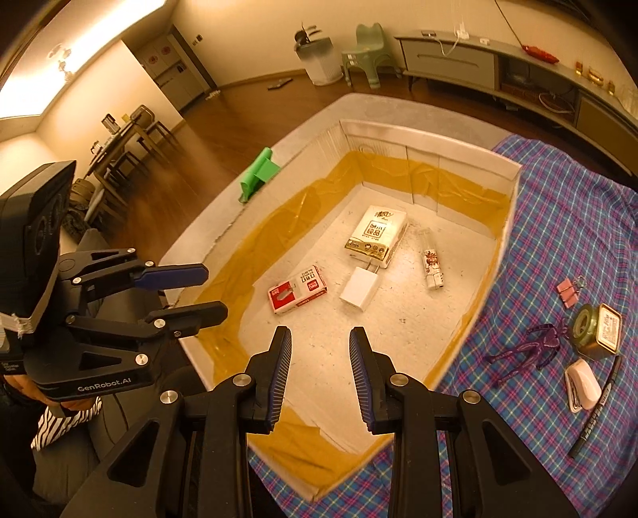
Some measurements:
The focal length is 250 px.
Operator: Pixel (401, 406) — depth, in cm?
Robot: 7.0 cm
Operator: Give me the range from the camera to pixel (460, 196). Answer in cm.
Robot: 23.8 cm
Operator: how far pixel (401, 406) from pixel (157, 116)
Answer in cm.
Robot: 461.7 cm
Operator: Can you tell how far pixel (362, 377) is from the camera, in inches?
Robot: 3.4 in
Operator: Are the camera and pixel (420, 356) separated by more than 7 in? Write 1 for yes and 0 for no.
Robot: 1
